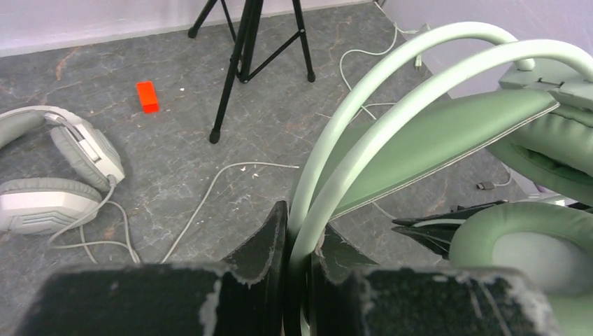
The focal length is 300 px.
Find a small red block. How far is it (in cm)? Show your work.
Pixel: (147, 94)
Endpoints: (144, 82), (151, 112)
Apparent span = sqrt((151 - 144)**2 + (112 - 82)**2) = 31 px
True span ~ 5.7 cm
Depth = focal length * true span / apparent span = 300 * 5.7 / 31 = 55.2 cm
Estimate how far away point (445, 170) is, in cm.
69.2
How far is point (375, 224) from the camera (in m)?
0.582
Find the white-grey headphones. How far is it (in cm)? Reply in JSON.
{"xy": [44, 202], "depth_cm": 36.1}
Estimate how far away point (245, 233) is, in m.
0.506
